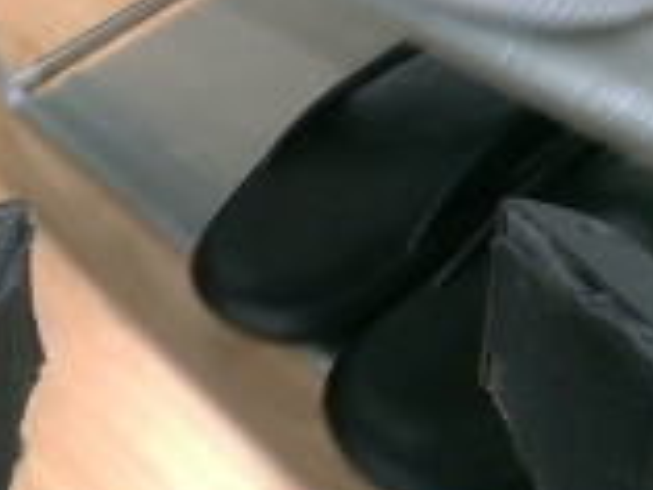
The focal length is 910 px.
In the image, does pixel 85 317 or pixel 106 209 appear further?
pixel 106 209

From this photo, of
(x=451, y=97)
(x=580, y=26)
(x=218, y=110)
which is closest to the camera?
(x=580, y=26)

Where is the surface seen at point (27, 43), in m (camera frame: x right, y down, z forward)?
(-0.185, -0.124, 0.534)

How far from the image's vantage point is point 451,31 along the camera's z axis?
7.78 inches

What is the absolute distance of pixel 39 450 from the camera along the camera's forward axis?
1.166 ft

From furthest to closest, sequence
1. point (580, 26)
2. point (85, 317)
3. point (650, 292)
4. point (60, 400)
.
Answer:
point (85, 317) > point (60, 400) > point (580, 26) > point (650, 292)

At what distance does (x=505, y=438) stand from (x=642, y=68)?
0.525 ft

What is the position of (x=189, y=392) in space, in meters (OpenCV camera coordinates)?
(-0.057, 0.061, 0.370)

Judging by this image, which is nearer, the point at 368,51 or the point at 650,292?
the point at 650,292

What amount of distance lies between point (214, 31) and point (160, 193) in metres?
0.131

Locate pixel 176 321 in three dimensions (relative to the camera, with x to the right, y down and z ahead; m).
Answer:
(-0.066, 0.034, 0.393)

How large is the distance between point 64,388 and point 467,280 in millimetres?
171

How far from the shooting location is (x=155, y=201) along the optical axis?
1.417ft

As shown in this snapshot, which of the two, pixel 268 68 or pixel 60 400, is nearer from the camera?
pixel 60 400

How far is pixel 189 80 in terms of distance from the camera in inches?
19.33

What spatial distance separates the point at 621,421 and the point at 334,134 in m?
0.339

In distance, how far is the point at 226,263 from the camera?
0.364 metres

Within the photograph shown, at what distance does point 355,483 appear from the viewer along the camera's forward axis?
13.44 inches

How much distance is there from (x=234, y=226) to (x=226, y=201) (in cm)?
1.9

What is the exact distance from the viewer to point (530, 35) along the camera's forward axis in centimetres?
19.2

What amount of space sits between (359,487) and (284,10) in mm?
297

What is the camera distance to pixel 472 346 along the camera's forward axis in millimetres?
335

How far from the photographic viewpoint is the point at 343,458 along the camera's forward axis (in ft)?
1.142
